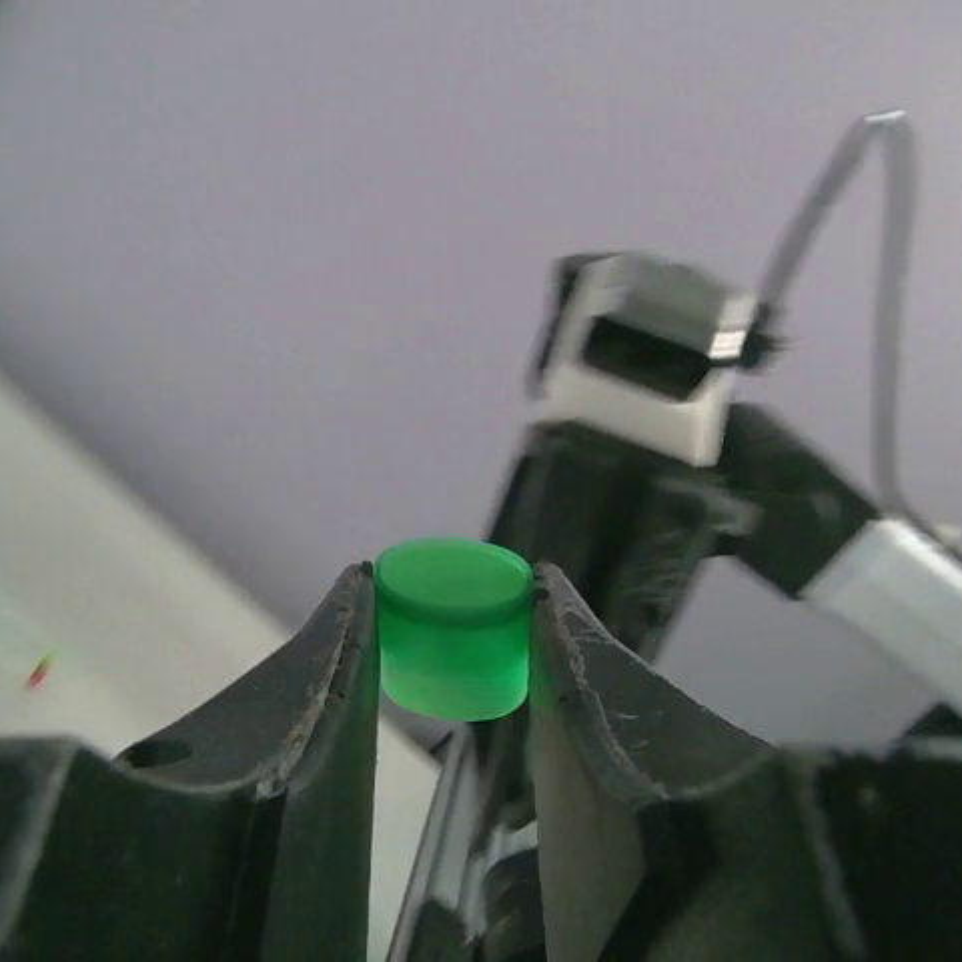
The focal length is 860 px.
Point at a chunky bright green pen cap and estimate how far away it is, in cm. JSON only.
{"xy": [453, 582], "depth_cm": 13.5}
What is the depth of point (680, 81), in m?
0.675
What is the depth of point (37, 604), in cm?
57.6
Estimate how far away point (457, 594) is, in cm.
13.2
